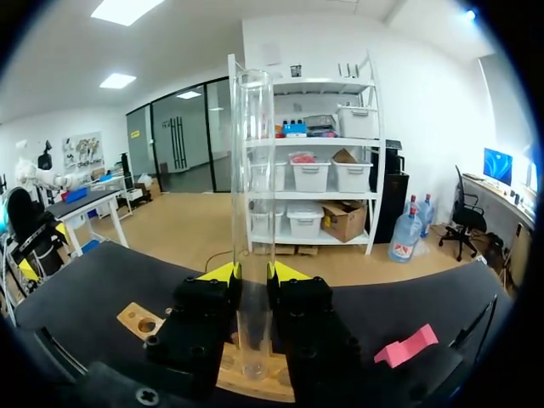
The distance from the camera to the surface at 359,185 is 1.22 m.
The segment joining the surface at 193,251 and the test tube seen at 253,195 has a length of 1.84 m.
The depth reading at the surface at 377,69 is 1.18 m.
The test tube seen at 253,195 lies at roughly 0.09 m from the camera.
